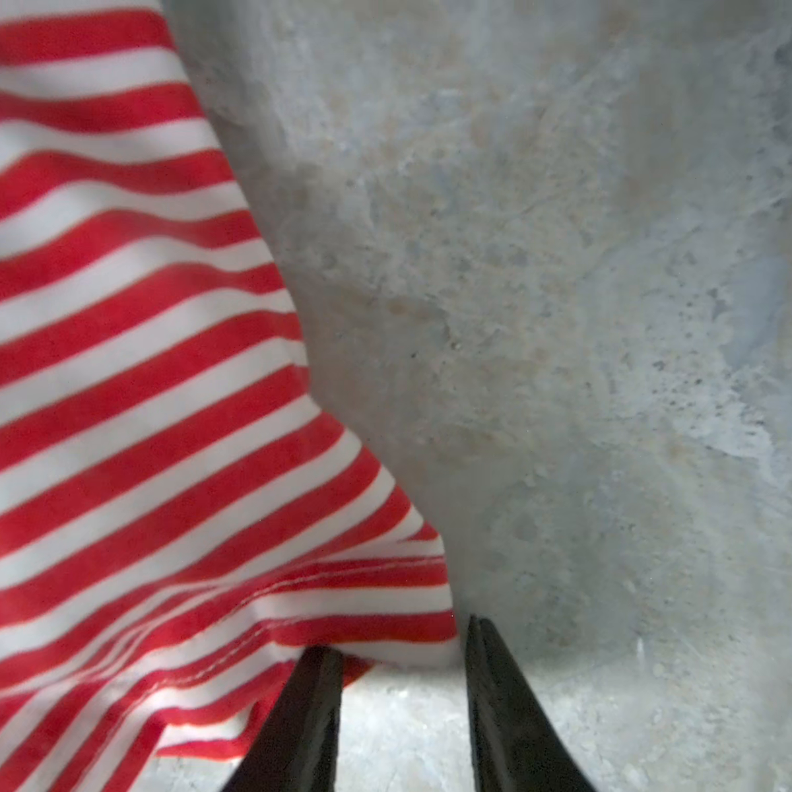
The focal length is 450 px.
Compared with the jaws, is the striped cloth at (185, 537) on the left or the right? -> Left, no doubt.
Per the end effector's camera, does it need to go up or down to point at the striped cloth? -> Up.
